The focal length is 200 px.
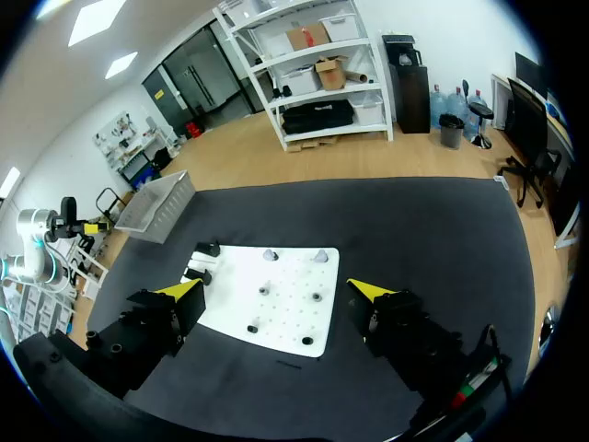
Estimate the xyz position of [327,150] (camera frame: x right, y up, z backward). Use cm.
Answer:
(44.8, 63.8, -182.1)

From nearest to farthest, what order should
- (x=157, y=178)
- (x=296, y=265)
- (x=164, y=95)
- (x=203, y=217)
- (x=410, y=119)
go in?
(x=296, y=265), (x=203, y=217), (x=410, y=119), (x=157, y=178), (x=164, y=95)

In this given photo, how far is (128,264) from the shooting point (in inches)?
19.33

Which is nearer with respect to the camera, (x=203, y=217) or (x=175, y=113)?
(x=203, y=217)

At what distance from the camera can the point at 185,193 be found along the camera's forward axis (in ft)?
1.826

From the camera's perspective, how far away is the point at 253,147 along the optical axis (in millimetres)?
2464

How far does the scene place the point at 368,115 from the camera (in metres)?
1.504

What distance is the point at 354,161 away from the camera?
61.69 inches

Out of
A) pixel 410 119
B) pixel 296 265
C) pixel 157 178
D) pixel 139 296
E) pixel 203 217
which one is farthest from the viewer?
pixel 157 178

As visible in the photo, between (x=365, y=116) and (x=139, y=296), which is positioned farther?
(x=365, y=116)

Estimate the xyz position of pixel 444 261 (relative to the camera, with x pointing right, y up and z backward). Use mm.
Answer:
(232, -65, -199)

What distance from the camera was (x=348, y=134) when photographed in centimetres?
188.1

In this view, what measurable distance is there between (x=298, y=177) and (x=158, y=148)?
418.8cm

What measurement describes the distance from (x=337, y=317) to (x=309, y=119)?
6.344ft

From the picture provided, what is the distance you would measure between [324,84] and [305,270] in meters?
1.636

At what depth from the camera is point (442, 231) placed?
0.742ft

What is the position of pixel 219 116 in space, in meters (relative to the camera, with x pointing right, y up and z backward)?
(-1.421, 2.251, -3.888)

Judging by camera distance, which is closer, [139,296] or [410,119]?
[139,296]

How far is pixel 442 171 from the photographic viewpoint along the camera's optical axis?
1.120m

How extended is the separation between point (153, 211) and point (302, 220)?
2.106 ft

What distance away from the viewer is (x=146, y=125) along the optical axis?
369.3cm

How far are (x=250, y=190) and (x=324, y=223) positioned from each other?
227 mm

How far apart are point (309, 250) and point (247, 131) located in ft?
10.359
